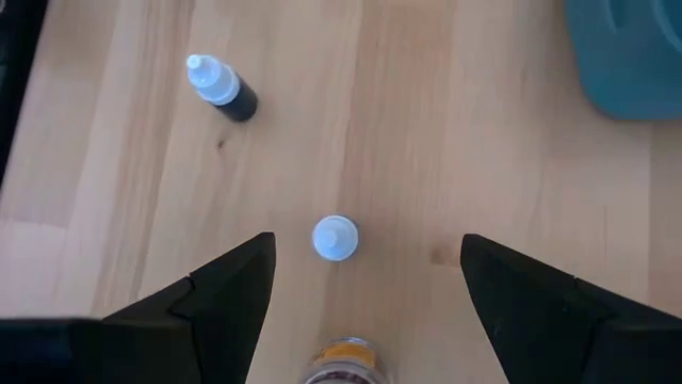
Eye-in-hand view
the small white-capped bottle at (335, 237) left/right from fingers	12 mm to the left
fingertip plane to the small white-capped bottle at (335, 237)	17 mm
